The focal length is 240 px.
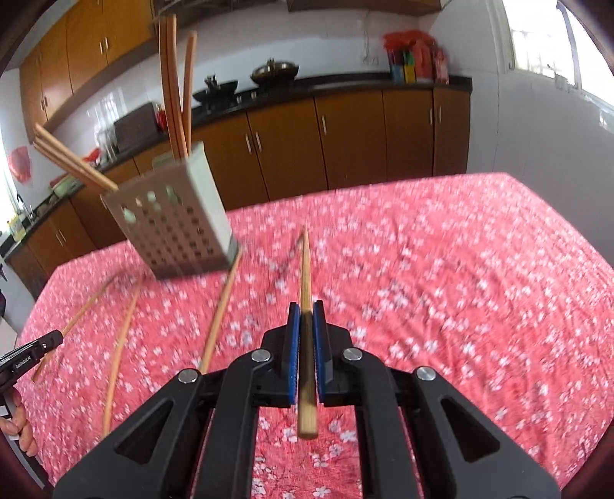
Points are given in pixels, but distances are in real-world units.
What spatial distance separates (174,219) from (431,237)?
289 millimetres

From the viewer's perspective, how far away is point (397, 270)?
0.225 metres

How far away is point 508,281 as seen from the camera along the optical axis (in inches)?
7.02

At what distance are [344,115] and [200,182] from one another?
1206 millimetres

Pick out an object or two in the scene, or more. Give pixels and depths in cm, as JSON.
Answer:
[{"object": "perforated holder", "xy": [180, 230], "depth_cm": 22.7}]

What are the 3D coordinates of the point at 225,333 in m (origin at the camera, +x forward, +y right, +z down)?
(0.199, -0.074, 0.077)

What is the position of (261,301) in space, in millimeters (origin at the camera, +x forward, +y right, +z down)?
(223, -44, 51)

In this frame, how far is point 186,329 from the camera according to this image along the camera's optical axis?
206 millimetres

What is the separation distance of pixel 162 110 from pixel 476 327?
1.988 metres

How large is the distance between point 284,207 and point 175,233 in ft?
0.568

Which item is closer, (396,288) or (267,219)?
(396,288)

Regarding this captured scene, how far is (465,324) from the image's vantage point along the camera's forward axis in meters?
0.160

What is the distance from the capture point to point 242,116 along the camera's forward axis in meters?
1.075

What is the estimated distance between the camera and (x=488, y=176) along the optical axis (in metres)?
0.361

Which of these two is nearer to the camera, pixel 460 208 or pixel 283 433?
pixel 283 433

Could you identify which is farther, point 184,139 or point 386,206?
point 386,206

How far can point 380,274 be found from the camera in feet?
0.741

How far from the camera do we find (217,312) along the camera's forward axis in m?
0.216
